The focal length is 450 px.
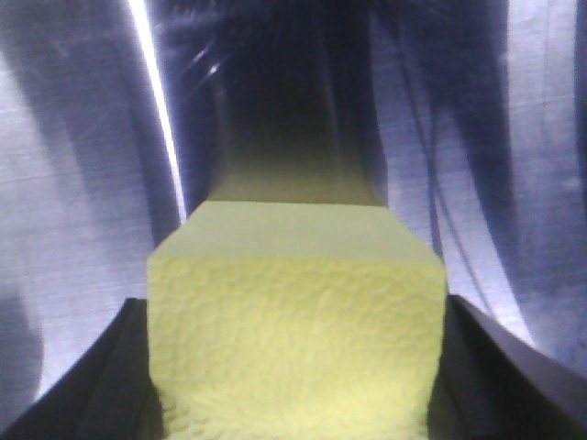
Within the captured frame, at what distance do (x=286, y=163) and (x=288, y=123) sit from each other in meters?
0.012

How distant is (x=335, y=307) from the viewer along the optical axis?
0.087m

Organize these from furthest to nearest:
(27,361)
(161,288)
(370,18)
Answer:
1. (27,361)
2. (370,18)
3. (161,288)

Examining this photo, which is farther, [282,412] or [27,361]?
[27,361]

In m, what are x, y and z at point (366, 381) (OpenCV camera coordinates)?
(0.014, 0.034, 0.088)

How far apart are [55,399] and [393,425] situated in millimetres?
61

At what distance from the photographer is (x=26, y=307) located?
0.154 meters

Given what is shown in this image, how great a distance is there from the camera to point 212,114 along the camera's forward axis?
135mm

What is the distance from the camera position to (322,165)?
139 millimetres

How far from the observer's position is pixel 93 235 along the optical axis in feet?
0.481

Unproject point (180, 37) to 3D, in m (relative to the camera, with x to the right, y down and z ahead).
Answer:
(-0.032, -0.048, 0.130)

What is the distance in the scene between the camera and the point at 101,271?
5.99 inches

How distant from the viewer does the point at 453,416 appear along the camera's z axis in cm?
7.9

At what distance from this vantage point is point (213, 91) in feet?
0.438

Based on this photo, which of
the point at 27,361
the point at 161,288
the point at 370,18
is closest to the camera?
the point at 161,288

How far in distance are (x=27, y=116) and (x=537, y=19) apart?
14.9cm

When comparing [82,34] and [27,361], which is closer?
[82,34]

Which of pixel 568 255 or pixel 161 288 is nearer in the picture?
pixel 161 288

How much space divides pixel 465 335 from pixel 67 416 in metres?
0.075

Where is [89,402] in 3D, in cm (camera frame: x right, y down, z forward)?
(-3.3, 3.2, 7.5)

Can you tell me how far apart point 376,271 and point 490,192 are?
0.072 meters

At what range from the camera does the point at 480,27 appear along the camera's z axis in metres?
0.128

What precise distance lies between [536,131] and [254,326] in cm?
10.4
